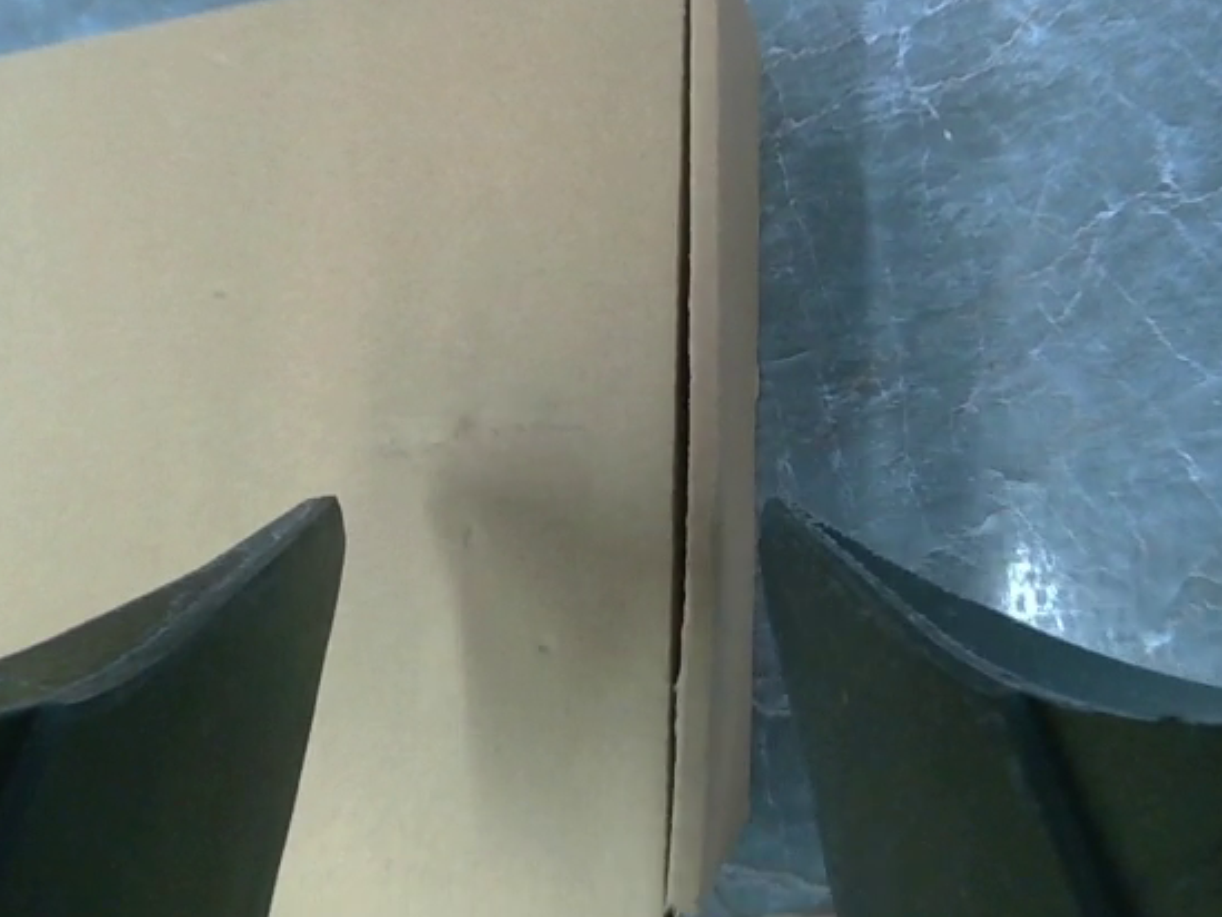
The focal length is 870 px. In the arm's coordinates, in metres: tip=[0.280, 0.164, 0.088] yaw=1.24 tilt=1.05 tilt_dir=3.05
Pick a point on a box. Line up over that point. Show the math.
Box: at (399, 245)
Spot straight below the gripper: (569, 519)
Error right in the image ≈ -0.036 m
Error up in the image ≈ 0.055 m
Image right, in the arm's axes = (cos(yaw), sin(yaw)) = (cos(1.24), sin(1.24)) = (0.325, 0.946)
Image up, in the arm's axes = (-sin(yaw), cos(yaw)) = (-0.946, 0.325)
Move = error right × image right + error up × image up = -0.036 × (0.325, 0.946) + 0.055 × (-0.946, 0.325) = (-0.064, -0.016) m
New position = tip + move = (0.280, 0.164) + (-0.064, -0.016) = (0.216, 0.148) m
Distance to move = √((-0.064)² + (-0.016)²) = 0.066 m
Already lined up (within 0.02 m)? 0.066 ≥ 0.02, so no
